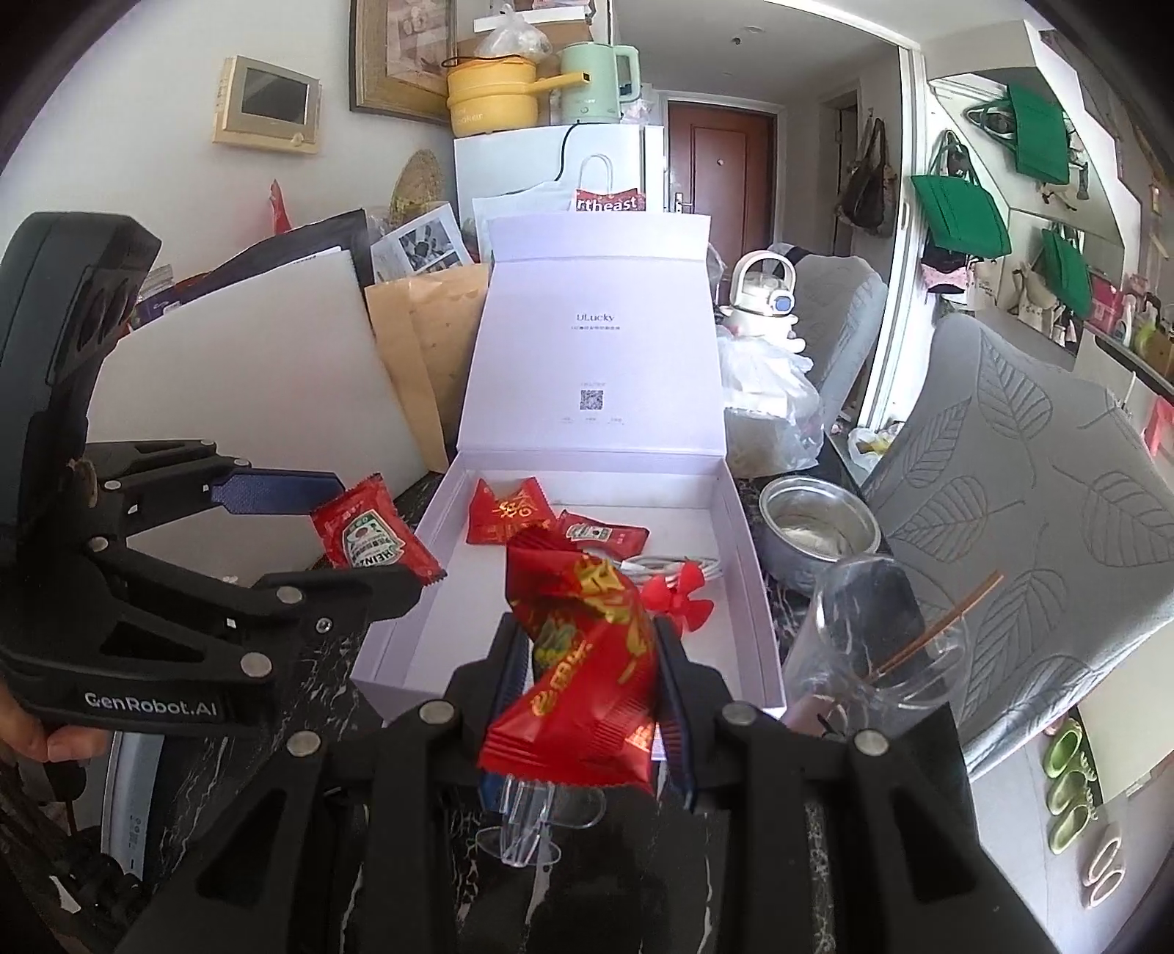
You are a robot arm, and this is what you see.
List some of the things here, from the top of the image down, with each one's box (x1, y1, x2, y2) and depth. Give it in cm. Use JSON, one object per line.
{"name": "white cardboard box", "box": [351, 213, 784, 719], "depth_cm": 37.7}
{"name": "gray chair", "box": [795, 254, 888, 429], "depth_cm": 54.4}
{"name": "brown paper envelope", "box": [403, 264, 489, 446], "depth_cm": 39.6}
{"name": "brown paper envelope", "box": [366, 279, 448, 473], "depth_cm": 34.2}
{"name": "white plastic bag", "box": [717, 327, 824, 478], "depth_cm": 35.8}
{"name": "silver metal bowl", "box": [756, 476, 881, 594], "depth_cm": 34.9}
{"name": "clear glass cup", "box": [782, 555, 969, 739], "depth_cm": 18.8}
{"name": "white cable", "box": [618, 555, 722, 586], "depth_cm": 29.4}
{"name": "red plastic flower", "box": [641, 562, 715, 633], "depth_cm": 28.3}

